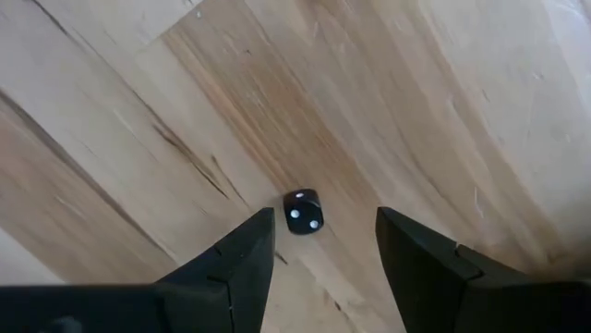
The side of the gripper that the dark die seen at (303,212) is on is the left.
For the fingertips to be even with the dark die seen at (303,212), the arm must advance six millimetres.
